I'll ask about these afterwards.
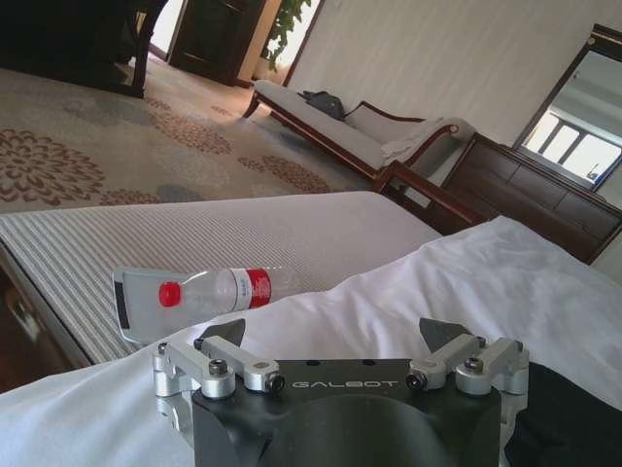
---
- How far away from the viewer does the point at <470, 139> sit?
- The depth is 2.91 m.
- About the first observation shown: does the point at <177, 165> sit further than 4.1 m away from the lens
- no
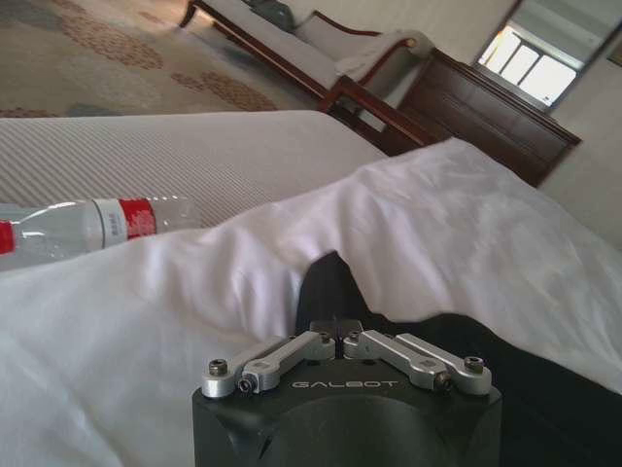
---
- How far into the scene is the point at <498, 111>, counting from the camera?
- The point at <498, 111> sits about 2.64 m away.
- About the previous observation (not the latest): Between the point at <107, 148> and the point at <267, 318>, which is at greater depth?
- The point at <107, 148>, I'd say.
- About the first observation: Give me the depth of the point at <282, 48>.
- 5.02 m or so.
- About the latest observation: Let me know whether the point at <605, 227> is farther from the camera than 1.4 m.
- yes
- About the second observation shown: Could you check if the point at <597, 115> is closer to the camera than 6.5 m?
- yes
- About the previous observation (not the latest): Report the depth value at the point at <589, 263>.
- 2.62 m or so.
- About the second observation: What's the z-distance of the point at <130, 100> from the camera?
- I'd estimate 1.74 m.
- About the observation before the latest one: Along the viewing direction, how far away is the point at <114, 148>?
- It's roughly 1.84 m from the lens.
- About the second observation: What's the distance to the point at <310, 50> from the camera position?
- Roughly 2.98 m.
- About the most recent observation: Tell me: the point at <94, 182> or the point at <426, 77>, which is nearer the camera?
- The point at <94, 182>, I think.
